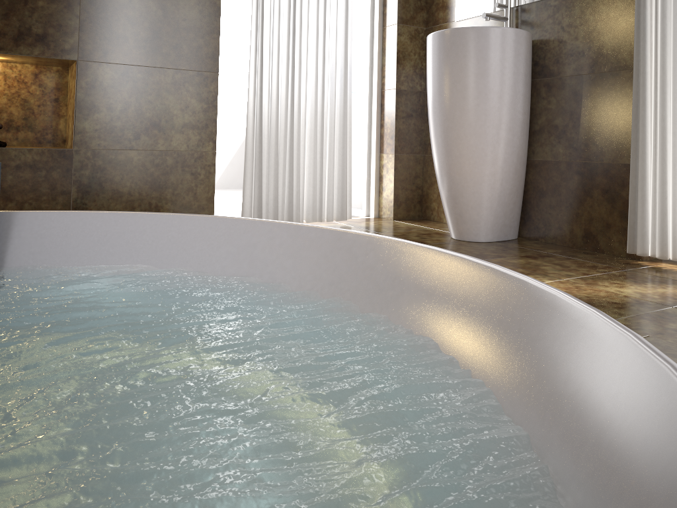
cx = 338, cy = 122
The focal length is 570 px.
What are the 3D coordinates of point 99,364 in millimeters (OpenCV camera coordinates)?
(-331, 335, 790)

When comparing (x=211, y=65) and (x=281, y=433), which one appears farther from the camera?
(x=211, y=65)

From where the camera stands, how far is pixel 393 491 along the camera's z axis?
0.54 m

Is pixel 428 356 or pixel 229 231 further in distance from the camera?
pixel 229 231

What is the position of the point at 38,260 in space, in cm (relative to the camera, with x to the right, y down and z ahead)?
(-73, 34, 140)

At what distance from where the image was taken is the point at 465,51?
92.9 inches

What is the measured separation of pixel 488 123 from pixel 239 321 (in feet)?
5.22

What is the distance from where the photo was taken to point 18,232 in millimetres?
1422

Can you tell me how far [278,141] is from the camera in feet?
8.77

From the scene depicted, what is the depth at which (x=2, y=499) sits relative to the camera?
504mm

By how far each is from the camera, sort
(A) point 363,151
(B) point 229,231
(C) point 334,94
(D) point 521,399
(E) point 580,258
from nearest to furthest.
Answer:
(D) point 521,399
(B) point 229,231
(E) point 580,258
(C) point 334,94
(A) point 363,151

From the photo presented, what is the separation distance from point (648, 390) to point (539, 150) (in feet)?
6.92

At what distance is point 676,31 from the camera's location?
1.98 meters

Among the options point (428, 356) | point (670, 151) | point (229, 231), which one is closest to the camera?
point (428, 356)

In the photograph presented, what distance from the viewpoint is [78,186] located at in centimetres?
229

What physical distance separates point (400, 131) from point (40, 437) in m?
2.61

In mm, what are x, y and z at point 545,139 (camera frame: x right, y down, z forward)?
(903, 76, 2497)

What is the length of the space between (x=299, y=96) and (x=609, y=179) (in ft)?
4.57

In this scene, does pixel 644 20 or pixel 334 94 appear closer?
pixel 644 20

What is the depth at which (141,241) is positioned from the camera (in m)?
1.44

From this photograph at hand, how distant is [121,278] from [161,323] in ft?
1.13

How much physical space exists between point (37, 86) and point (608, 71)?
2.38 metres

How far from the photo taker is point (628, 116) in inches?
85.5
